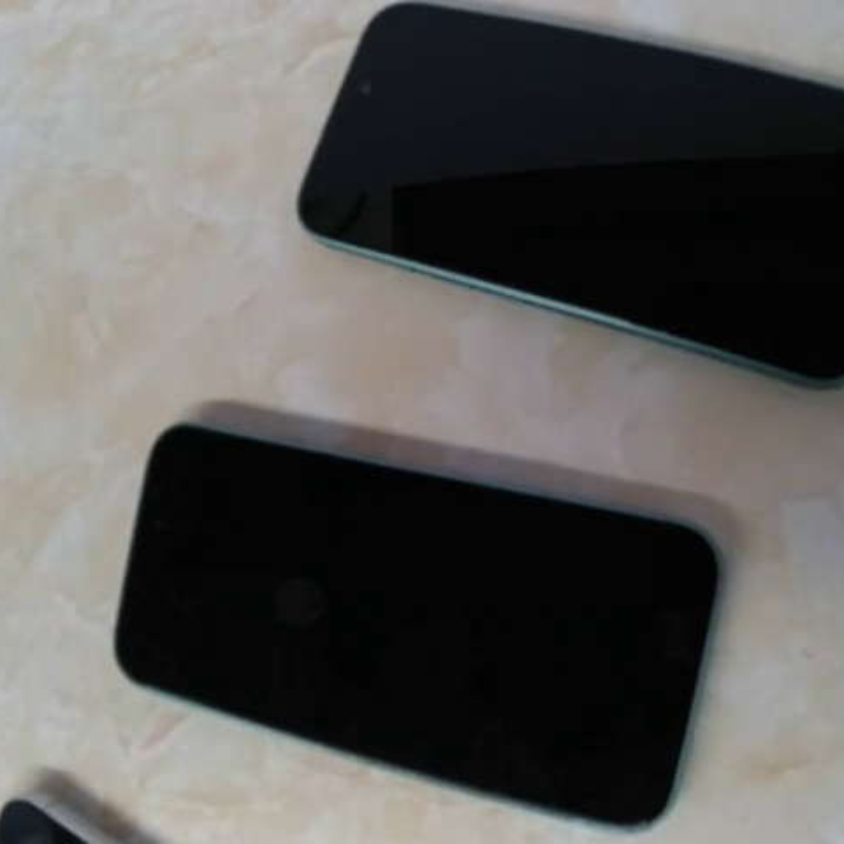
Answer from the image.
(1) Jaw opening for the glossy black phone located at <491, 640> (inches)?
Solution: 2.7 inches
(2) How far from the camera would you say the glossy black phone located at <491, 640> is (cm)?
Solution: 19.9 centimetres
